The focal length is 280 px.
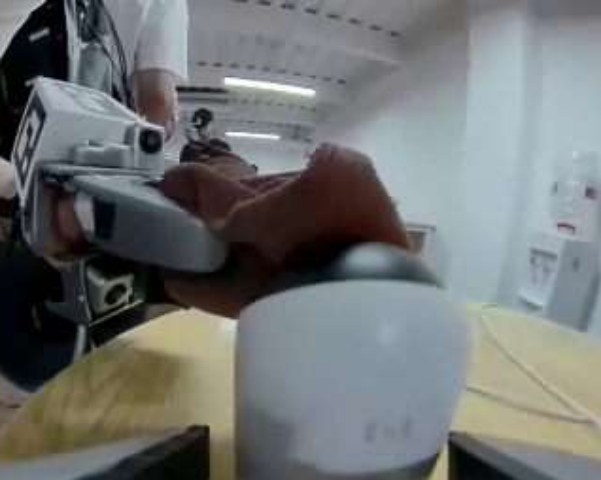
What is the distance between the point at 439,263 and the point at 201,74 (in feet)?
14.228

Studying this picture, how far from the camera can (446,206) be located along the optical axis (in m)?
2.398

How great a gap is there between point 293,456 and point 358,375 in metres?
0.026

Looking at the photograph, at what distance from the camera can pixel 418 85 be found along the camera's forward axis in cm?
280.2

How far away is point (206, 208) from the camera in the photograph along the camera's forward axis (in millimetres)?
119

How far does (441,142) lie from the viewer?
97.81 inches

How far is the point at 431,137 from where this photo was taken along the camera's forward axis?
8.588 feet

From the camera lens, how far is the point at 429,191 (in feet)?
8.631

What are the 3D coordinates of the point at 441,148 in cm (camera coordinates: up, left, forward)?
(87.7, -126.1, 247.7)

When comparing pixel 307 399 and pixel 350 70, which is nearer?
pixel 307 399

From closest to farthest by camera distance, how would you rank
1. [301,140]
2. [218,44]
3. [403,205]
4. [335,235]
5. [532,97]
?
1. [335,235]
2. [532,97]
3. [403,205]
4. [218,44]
5. [301,140]

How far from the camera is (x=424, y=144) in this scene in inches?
107.43

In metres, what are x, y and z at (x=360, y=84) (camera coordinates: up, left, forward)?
(2.348, -0.843, 4.133)

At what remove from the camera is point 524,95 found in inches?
57.11

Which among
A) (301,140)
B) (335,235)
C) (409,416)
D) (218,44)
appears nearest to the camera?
(409,416)

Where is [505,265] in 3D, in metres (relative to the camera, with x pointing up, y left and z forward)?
(-0.115, -1.279, 1.557)

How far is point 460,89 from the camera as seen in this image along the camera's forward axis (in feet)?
7.286

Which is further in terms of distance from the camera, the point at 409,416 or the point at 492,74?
the point at 492,74

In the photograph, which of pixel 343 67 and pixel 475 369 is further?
pixel 343 67

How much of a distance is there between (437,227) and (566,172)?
4.580 ft

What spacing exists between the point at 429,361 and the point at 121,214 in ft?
0.433

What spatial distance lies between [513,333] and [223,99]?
5737 millimetres

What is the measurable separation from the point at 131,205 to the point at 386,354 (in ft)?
0.388
